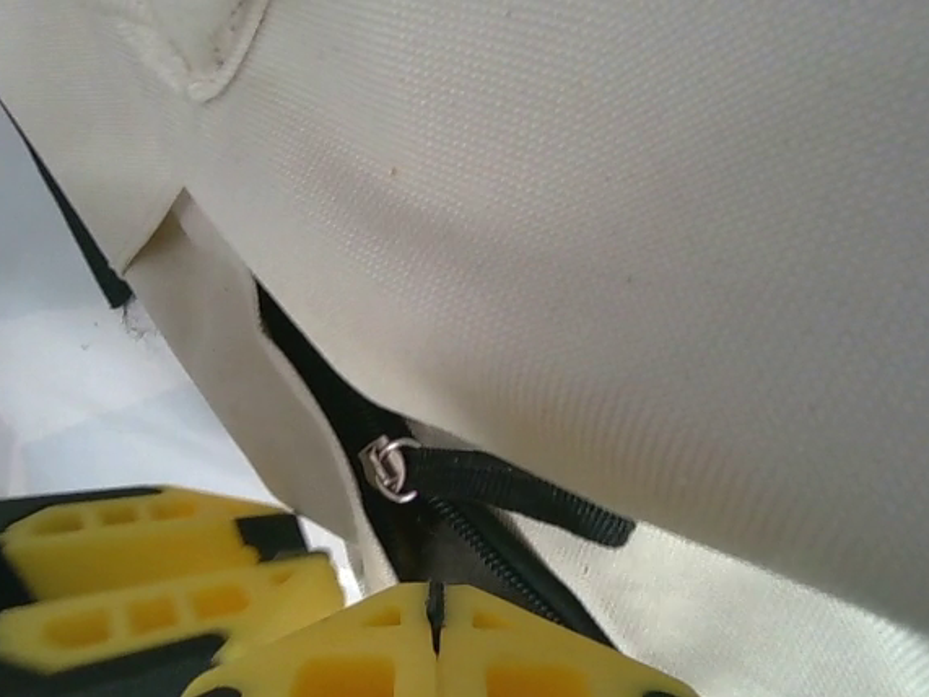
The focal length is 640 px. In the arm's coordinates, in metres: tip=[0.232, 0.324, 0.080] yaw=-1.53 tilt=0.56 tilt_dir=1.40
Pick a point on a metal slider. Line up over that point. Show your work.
Metal slider: pixel (389, 468)
Going straight down, the gripper lands at: (528, 522)
Error right in the picture ≈ -0.032 m
Error up in the picture ≈ 0.002 m
Picture right, in the arm's axes = (cos(yaw), sin(yaw)) = (cos(-1.53), sin(-1.53)) = (0.041, -0.999)
Picture up, in the arm's axes = (-sin(yaw), cos(yaw)) = (0.999, 0.041)
Move = error right * picture right + error up * picture up = -0.032 * (0.041, -0.999) + 0.002 * (0.999, 0.041) = (0.001, 0.032) m
Target = tip + move = (0.232, 0.324) + (0.001, 0.032) = (0.233, 0.356) m
Distance to move = sqrt(0.001^2 + 0.032^2) = 0.032 m
Lined up to begin with (within 0.02 m)? 0.032 >= 0.02, so no
